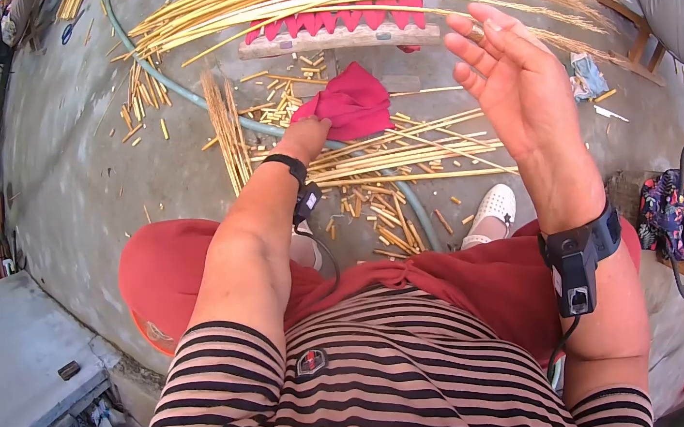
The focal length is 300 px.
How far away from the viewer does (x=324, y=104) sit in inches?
24.32

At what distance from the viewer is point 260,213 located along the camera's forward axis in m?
0.31

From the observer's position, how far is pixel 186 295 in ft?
0.96

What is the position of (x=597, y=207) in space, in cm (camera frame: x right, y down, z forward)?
(18.3, -0.6, 15.6)

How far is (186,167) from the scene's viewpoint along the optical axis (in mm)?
734

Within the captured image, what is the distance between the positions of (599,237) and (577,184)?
1.83 inches

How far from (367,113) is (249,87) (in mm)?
303

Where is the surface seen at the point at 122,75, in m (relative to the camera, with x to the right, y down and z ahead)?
(-0.732, -0.465, 0.714)

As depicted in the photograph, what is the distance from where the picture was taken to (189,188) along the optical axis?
0.74 meters

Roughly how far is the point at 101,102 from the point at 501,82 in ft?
3.85

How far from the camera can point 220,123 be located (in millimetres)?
660

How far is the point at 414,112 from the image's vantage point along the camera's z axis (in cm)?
62.6

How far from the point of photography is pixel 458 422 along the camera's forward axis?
151mm

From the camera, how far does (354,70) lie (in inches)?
23.14

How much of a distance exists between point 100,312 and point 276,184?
4.095 ft

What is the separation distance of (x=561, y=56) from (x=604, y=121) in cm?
21.6

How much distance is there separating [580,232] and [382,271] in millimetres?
257

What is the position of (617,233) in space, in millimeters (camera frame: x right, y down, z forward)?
(209, 13, 153)
